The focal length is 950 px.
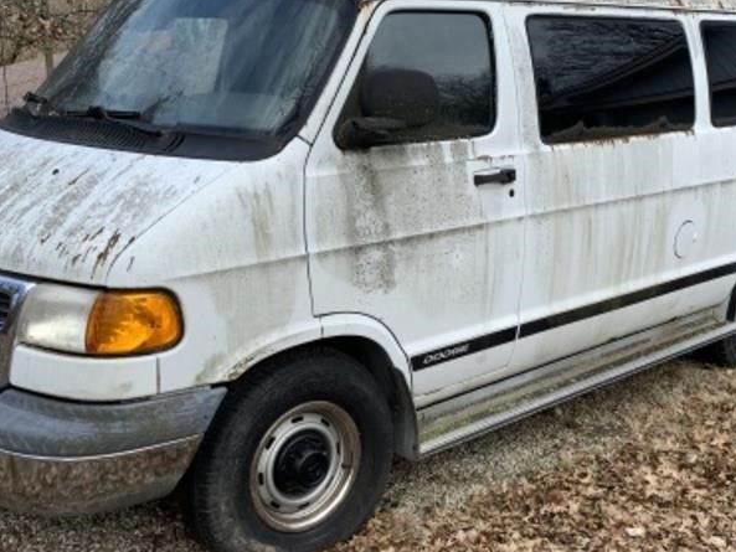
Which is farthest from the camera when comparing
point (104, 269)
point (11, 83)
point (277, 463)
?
point (11, 83)

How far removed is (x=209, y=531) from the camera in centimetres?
355

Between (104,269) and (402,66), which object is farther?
(402,66)

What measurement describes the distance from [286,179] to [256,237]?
243mm

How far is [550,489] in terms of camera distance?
4553mm

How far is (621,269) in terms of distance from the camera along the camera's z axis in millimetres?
4896

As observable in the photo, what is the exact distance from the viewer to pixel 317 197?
11.6 ft

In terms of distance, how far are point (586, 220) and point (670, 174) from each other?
77 cm

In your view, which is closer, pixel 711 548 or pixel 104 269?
pixel 104 269

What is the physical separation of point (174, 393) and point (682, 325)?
3497 millimetres

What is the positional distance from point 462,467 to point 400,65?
205cm

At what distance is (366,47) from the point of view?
3.70 metres

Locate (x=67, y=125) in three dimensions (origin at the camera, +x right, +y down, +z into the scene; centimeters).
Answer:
(-121, -60, 392)

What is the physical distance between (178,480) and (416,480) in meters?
1.58

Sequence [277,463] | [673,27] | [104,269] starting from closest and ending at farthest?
[104,269] → [277,463] → [673,27]

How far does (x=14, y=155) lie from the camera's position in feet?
12.4

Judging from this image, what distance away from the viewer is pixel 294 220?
346 cm

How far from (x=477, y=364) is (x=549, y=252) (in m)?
0.64

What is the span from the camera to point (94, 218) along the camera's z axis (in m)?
3.20

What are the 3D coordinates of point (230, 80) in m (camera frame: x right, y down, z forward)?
(-0.53, -0.76, 3.74)

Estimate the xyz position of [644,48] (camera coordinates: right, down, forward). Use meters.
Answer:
(1.43, -1.17, 4.95)

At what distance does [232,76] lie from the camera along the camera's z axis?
3.75 m
